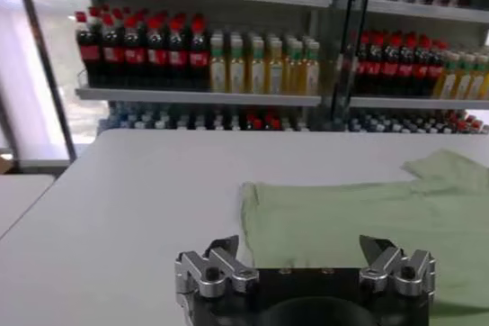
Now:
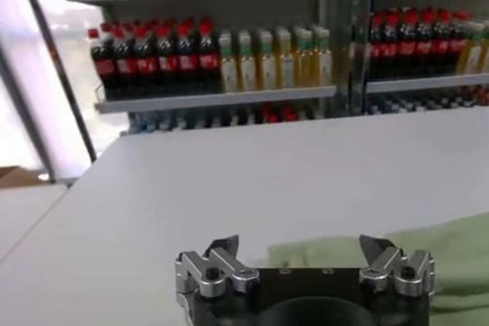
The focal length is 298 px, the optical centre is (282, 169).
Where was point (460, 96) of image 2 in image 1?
[434, 118]
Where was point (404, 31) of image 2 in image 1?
[388, 53]
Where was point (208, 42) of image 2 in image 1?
[199, 40]
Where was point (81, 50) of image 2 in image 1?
[65, 32]
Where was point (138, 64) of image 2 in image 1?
[126, 54]
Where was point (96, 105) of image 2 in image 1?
[77, 90]
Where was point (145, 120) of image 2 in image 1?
[126, 109]
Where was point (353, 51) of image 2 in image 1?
[340, 66]
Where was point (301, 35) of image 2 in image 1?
[292, 44]
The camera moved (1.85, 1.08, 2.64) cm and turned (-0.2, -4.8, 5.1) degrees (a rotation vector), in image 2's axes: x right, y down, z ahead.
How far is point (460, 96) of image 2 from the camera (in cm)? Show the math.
Match in image 1: (434, 118)
Lens distortion: small
Corrected for the turn = (434, 118) rotated by (0.2, 4.8, -5.1) degrees = (461, 99)
Disparity in y = 99 − 96 = 3 px, too small to triangulate
Estimated depth ≈ 141.5 cm
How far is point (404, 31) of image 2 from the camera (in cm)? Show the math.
Match in image 1: (388, 53)
Lens distortion: small
Corrected for the turn = (388, 53) rotated by (0.2, 4.8, -5.1) degrees = (406, 38)
Disparity in y = 38 − 31 = 7 px, too small to triangulate
Estimated depth ≈ 112.4 cm
